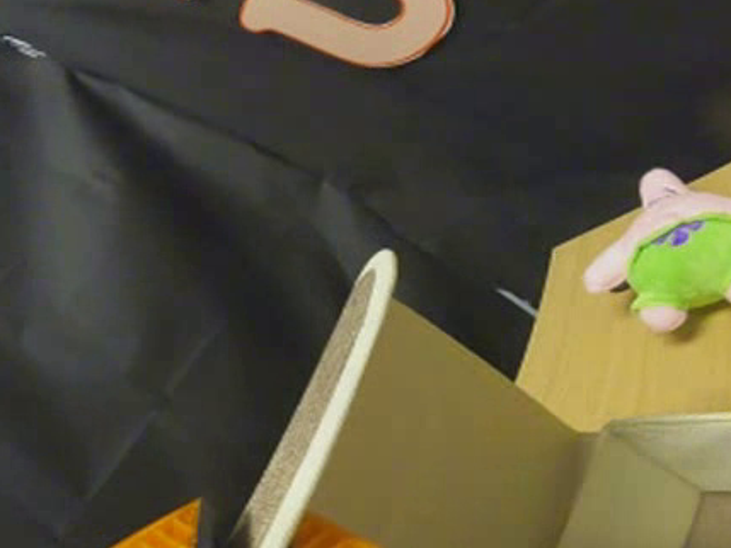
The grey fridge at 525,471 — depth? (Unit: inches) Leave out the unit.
Grey fridge not found.
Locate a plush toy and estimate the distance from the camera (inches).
697,259, 15.3 inches
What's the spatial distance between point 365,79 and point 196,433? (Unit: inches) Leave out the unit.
24.9
